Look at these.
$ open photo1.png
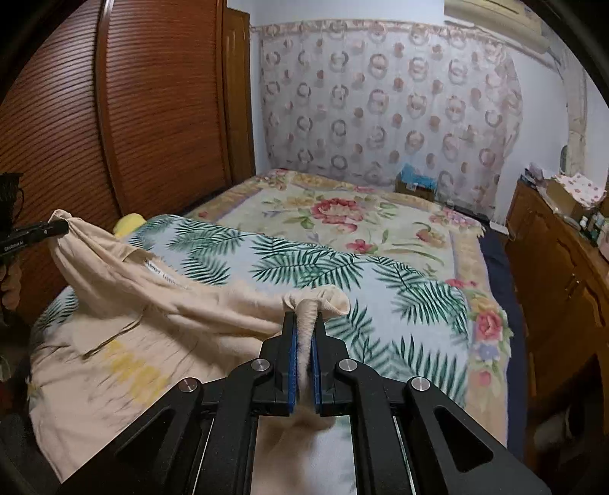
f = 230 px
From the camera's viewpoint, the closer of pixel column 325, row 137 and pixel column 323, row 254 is pixel column 323, row 254.
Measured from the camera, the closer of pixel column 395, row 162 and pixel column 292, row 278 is pixel column 292, row 278.
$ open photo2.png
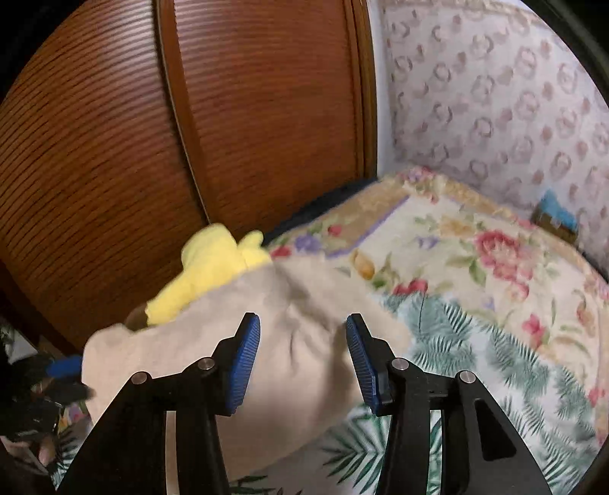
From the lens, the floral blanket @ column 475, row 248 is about 0.58 metres away.
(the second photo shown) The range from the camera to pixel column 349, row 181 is 0.99 metres.
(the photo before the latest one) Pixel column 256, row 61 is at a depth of 1.55 metres.
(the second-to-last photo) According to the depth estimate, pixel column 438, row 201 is 1.57 metres from the camera.
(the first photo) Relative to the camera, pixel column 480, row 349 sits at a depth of 0.50 metres.
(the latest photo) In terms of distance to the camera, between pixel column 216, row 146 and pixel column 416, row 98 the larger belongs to pixel column 416, row 98.
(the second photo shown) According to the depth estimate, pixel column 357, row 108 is 0.82 metres from the camera.
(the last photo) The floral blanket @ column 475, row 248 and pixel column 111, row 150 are 1.00 metres apart.
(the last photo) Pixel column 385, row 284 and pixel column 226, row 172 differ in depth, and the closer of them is pixel column 385, row 284.
